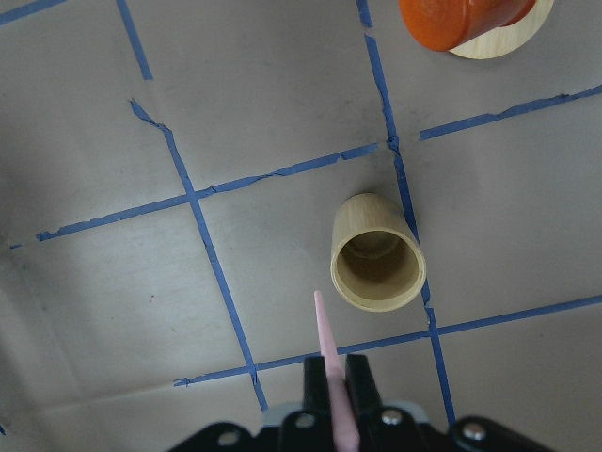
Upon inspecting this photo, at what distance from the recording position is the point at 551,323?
1.725 feet

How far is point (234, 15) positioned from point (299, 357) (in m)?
0.41

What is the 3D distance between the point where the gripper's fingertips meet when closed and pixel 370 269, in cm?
32.1

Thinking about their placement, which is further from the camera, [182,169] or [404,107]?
[182,169]

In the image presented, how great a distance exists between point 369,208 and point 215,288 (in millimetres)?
230

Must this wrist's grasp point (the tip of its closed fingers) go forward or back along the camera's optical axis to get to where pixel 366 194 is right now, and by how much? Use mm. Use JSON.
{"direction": "forward", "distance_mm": 332}

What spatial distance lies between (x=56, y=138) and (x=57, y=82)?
0.06m

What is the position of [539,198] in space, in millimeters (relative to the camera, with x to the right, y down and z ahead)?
(259, -28, 482)

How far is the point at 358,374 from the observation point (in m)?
0.14

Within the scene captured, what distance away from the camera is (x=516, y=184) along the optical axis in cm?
47.9

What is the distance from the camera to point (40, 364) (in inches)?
23.60

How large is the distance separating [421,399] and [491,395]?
3.50 inches

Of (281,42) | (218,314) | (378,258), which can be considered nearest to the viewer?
(281,42)

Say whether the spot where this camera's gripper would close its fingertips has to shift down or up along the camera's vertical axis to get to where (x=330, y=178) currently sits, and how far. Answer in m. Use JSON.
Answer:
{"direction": "up", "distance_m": 0.111}

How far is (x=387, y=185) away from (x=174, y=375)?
379mm

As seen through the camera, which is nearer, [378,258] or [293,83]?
[293,83]

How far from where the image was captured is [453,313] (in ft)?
1.74

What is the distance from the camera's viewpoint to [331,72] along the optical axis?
18.06 inches

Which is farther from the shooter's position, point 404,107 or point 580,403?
point 580,403

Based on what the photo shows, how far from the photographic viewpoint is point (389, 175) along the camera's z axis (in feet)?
1.60

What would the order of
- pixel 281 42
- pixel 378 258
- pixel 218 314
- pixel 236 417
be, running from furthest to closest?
pixel 236 417, pixel 218 314, pixel 378 258, pixel 281 42

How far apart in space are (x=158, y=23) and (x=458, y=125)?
336 mm

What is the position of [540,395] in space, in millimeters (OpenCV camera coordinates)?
(301, 222, 557)

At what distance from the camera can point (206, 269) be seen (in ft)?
1.76

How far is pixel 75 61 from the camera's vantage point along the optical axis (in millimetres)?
474

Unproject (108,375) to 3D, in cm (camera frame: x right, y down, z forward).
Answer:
(-27.2, 20.9, 59.6)

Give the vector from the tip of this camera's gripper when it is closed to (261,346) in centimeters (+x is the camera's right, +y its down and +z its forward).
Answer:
(-6.9, 10.0, 40.5)
